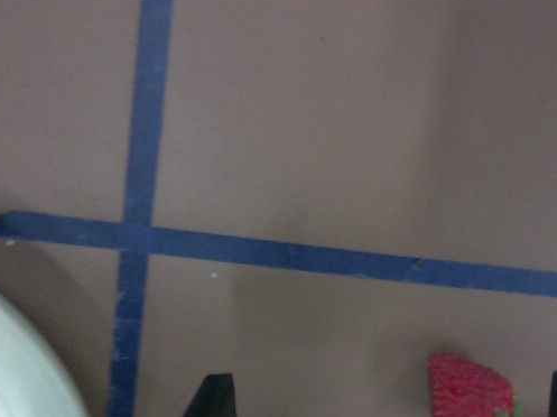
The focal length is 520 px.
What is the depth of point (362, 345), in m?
0.198
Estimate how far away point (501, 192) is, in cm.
18.9
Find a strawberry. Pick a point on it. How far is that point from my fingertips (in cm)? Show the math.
Where the fingertips would meet: pixel (390, 386), depth: about 15.9 cm
Strawberry: pixel (474, 407), depth: about 18.4 cm
Ahead = object depth - fingertip depth = 18.4 - 15.9 = 2.5 cm
Right of the fingertips: about 3.1 cm
Down from the fingertips: about 1.3 cm
Total distance = sqrt(ahead^2 + right^2 + down^2) = sqrt(2.5^2 + 3.1^2 + 1.3^2) = 4.2 cm
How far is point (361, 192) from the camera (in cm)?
18.3
